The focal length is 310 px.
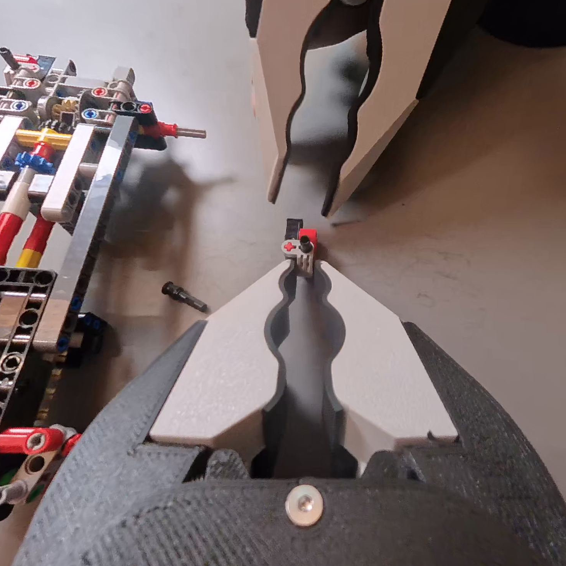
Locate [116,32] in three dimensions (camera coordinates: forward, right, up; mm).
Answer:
(254, -124, 189)

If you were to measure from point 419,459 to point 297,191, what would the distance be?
0.492 feet

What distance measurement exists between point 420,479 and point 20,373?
13.1 centimetres

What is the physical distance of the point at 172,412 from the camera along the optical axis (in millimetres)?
70

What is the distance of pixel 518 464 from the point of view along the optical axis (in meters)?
0.055

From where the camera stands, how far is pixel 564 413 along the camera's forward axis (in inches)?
4.70

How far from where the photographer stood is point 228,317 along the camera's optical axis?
9.9 cm

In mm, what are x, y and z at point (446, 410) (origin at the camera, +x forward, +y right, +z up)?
(66, 37, -29)

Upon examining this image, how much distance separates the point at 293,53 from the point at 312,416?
151 mm

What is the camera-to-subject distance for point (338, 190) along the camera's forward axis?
149 millimetres

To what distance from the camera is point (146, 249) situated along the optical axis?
18.2 cm

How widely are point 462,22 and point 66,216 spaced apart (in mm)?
182

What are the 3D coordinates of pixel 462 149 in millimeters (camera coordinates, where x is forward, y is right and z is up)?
(171, 103, 75)

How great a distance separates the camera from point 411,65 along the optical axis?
0.411ft

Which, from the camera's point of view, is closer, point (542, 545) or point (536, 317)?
point (542, 545)

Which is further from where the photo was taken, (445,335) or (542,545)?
(445,335)

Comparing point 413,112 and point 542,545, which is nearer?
point 542,545

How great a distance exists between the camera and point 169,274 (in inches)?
6.85

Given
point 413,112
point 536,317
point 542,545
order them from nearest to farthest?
point 542,545
point 536,317
point 413,112

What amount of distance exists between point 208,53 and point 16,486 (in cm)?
26.2

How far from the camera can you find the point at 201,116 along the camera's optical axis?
21.1 centimetres

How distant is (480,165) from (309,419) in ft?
0.532

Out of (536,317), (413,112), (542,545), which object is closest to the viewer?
(542,545)
